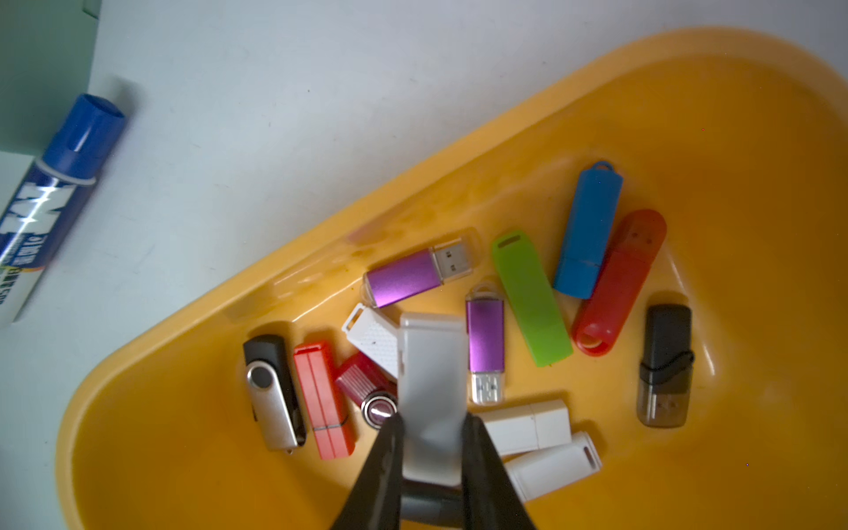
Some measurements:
* **the red swivel drive seen at (640, 234) distance from the usb flash drive seen at (416, 273):** 9.3 cm.
* **the usb flash drive seen at (416, 273) length estimate:** 5.0 cm.
